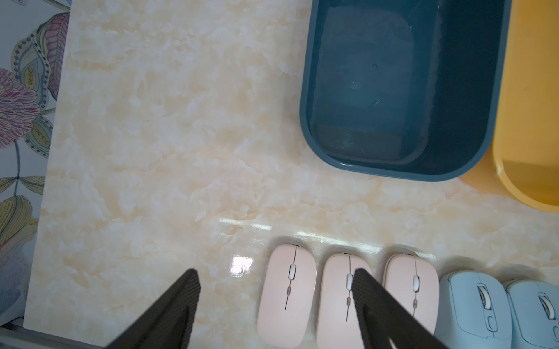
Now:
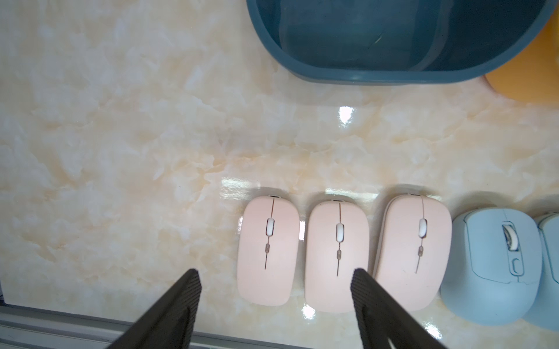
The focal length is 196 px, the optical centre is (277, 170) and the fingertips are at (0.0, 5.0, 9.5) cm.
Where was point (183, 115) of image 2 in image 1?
[229, 172]
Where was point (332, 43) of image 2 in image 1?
[346, 135]
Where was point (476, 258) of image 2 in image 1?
[459, 313]
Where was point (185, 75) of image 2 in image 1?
[235, 143]
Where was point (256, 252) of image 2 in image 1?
[278, 293]
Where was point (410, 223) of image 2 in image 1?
[406, 278]
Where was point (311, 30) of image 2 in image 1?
[332, 124]
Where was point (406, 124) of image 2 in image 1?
[400, 197]
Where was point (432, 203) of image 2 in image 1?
[422, 262]
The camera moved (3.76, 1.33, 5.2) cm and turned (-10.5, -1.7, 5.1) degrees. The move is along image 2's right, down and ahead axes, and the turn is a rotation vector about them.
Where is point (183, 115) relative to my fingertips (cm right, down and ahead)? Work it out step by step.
Same point in image 1: (229, 172)
Lens distortion: small
With the camera's turn undone = (229, 172) rotated by (10.5, 1.7, -5.1) degrees = (233, 140)
Parallax in x = 233 - 183 = 50 px
Pixels from centre = 233 - 277 = -44 px
Depth = (focal length * move right - pixels from centre * move ahead) / parallax = (196 * 3.76 - (-44) * 5.2) / 50 = (736.96 - (-228.8)) / 50 = 965.76 / 50 = 19.3 cm
Right of the camera: about -9.3 cm
Down from the camera: about -5.1 cm
Offset = (right, down, depth) - fingertips = (-9.3, -5.1, 19.3) - (0.0, 5.0, 9.5) = (-9.3, -10.1, 9.8) cm
Is that point where the fingertips would close? no
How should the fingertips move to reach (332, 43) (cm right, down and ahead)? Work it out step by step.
Same point in image 1: (346, 135)
Lens distortion: small, but non-square pixels can throw off triangulation
Depth by eye: about 16.7 cm
Right of the camera: about 4.7 cm
Down from the camera: about -10.2 cm
Offset = (right, down, depth) - fingertips = (4.7, -10.2, 16.7) - (0.0, 5.0, 9.5) = (4.7, -15.2, 7.2) cm
Is that point where the fingertips would close? no
